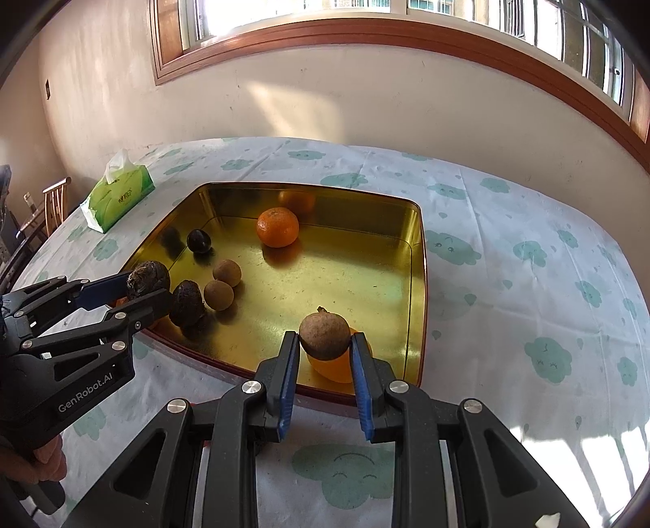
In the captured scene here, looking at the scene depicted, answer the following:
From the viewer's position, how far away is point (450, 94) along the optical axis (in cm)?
36.5

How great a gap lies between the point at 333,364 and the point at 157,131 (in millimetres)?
1049

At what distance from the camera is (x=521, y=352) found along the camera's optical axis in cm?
15.4

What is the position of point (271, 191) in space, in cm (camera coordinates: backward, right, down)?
(-24.2, -5.3, -8.6)

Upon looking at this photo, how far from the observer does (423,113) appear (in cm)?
42.3

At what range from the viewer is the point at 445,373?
6.07 inches

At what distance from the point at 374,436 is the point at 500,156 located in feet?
1.979

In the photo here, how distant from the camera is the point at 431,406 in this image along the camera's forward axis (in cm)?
6.4

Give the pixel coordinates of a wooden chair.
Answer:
(53, 202)

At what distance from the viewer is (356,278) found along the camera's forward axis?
0.709ft

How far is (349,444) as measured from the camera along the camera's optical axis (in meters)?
0.128

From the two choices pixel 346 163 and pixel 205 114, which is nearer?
pixel 346 163

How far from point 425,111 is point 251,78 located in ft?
1.445

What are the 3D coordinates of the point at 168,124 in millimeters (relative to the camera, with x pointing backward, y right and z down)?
(-661, -563, -550)

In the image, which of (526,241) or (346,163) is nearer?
(526,241)

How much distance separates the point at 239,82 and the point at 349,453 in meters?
0.768

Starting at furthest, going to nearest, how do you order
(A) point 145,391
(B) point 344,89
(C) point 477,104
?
(B) point 344,89 > (C) point 477,104 > (A) point 145,391

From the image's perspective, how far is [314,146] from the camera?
43.0cm
